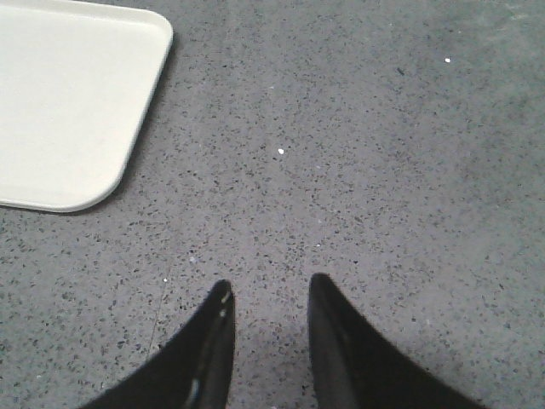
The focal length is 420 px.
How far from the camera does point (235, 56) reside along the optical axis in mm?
390

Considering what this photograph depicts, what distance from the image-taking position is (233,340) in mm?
100

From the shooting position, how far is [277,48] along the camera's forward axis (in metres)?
0.40

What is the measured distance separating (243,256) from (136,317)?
0.07m

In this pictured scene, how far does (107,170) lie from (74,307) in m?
0.10

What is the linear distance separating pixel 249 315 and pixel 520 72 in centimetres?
35.8

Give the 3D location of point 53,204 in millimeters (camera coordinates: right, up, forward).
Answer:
(-141, -6, 275)

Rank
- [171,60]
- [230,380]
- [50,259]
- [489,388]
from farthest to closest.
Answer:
[171,60] > [50,259] > [489,388] > [230,380]

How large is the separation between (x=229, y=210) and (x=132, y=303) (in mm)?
87

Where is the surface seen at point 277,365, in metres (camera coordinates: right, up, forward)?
(0.004, -0.096, 0.238)

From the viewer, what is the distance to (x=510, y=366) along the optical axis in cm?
24.6

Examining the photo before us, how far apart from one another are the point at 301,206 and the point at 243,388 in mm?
125

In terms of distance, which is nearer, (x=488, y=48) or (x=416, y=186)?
(x=416, y=186)

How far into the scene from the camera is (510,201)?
0.32 m

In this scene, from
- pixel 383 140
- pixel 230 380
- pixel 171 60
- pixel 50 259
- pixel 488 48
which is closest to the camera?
pixel 230 380

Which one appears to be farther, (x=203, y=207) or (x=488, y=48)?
(x=488, y=48)

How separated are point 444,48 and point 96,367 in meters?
0.41

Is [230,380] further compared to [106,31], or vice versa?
[106,31]

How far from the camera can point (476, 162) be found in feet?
1.11

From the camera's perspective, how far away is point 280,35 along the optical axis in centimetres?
41.6

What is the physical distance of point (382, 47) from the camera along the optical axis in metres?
0.42

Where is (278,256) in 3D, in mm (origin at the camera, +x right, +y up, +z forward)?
(6, -41, 276)

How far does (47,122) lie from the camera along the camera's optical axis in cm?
32.3
